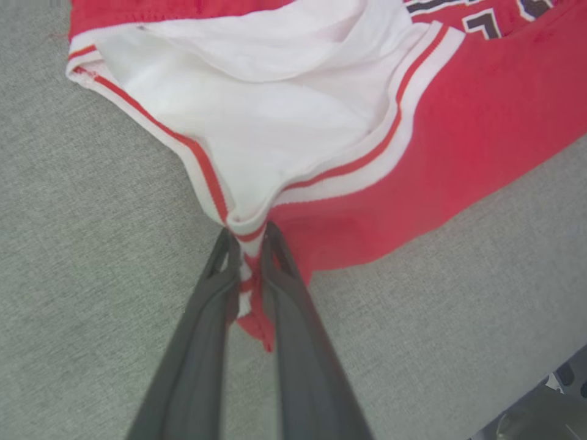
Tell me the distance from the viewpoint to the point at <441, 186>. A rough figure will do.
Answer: roughly 0.16 meters
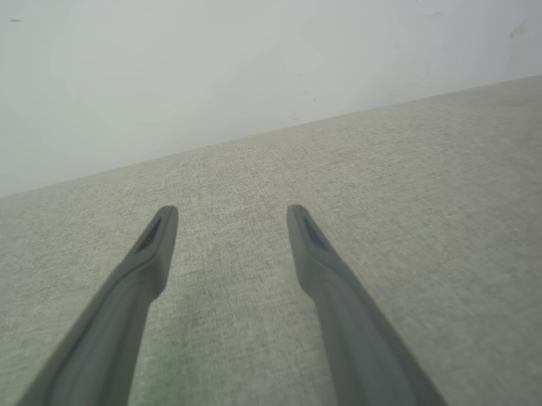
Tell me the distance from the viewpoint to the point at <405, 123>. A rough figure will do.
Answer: roughly 0.26 meters
